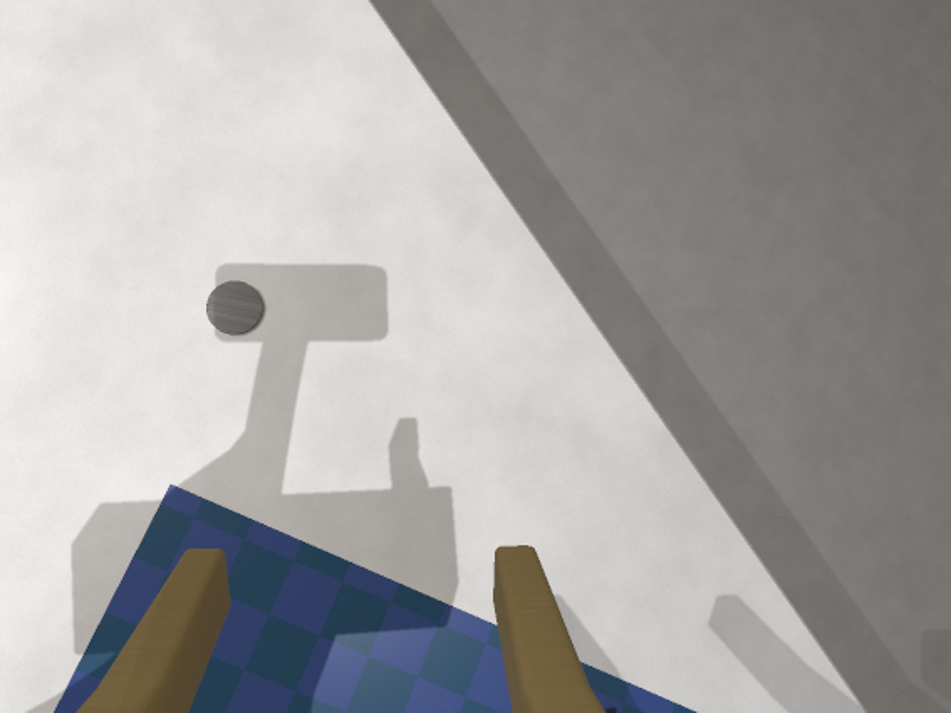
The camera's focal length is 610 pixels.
In the direction the gripper is pointing, how far off is the point at <114, 614>? Roughly is fine.
9 cm
Relative to the gripper, is the coin on the left?
yes
Relative to my gripper, is the point at <114, 614> on the left or the right?
left
Estimate the gripper-frame move that brings the fingertips to the point at <136, 262>. Roughly is fine.
10 cm to the left, 3 cm up, 15 cm forward
For pointing straight at the point at <114, 614>, is the needed shift up or down in the camera frame?
down
How far away from the fingertips is the point at <440, 544>? Roughly is fine.
15 cm
How far forward along the tool axis does the coin sit relative to the gripper's fingertips? Roughly is fine.
15 cm
